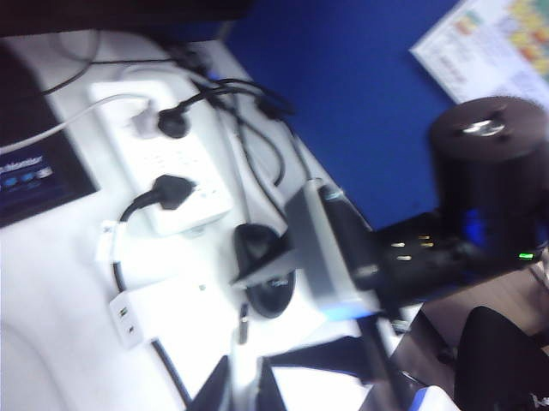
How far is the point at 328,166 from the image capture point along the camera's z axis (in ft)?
2.289

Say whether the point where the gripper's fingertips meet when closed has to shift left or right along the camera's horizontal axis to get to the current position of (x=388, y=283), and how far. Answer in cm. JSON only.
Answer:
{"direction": "right", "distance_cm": 7.6}

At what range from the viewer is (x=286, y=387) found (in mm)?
443

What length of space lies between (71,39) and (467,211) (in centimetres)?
47.5

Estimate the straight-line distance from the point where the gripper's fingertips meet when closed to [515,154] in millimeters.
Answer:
171

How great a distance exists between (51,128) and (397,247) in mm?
347

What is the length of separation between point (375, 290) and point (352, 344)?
0.039m

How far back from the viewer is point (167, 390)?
334 mm

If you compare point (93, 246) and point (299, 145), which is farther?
point (299, 145)

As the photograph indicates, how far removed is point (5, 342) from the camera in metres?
0.291

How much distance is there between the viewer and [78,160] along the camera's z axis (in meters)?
0.387

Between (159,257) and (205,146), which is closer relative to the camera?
(159,257)

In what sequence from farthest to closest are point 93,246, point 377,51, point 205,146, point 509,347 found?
point 509,347 > point 377,51 > point 205,146 > point 93,246

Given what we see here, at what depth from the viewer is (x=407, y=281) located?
24.9cm

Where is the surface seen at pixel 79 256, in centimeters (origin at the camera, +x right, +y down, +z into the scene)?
(-18.1, 4.5, 34.9)

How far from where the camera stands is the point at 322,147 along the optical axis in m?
0.690

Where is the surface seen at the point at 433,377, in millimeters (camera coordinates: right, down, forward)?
(626, 706, 1618)

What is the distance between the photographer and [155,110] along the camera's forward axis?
1.327 feet

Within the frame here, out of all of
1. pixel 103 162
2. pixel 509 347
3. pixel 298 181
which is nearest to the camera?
pixel 103 162

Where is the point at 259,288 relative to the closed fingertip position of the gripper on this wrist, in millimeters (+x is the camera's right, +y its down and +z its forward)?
(-14, 47, 310)

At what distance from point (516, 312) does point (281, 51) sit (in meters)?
1.294

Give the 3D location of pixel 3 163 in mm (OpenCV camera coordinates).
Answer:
(-245, -38, 343)

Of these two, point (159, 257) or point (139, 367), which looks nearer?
point (139, 367)

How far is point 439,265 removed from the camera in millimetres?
249

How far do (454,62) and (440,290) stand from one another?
36.7cm

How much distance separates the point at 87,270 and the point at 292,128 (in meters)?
0.457

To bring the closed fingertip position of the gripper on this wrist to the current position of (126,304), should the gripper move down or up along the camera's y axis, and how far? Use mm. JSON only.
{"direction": "down", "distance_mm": 42}
